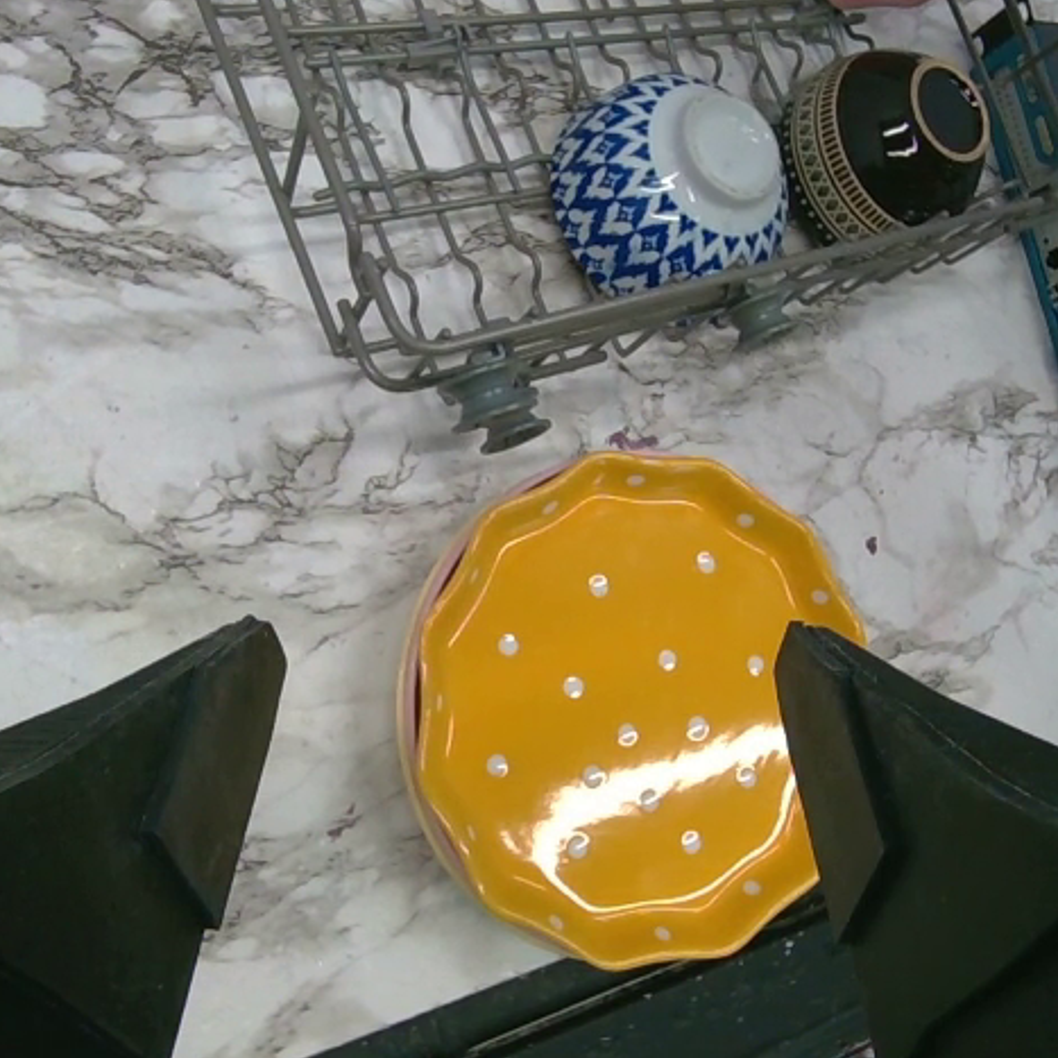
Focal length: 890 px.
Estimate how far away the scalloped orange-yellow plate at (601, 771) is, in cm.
33.7
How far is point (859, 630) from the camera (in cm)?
37.8
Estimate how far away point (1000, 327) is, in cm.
53.0
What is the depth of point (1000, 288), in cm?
53.6
